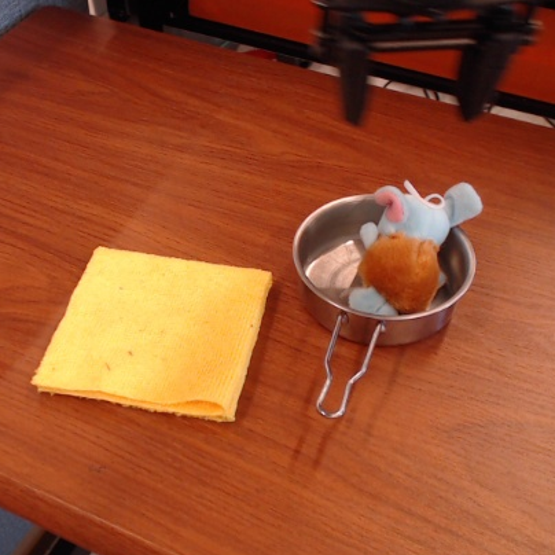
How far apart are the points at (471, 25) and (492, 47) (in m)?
0.015
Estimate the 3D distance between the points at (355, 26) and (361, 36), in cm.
0.7
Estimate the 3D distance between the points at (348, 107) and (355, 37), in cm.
3.8
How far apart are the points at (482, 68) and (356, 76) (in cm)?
5.8
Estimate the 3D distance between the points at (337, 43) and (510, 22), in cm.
7.8
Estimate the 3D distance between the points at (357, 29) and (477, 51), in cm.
6.0
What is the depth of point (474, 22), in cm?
38.2
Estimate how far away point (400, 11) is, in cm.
36.1
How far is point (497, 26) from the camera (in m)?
0.374
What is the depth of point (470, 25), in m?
0.381
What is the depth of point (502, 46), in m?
0.374
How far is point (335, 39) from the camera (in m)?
0.378
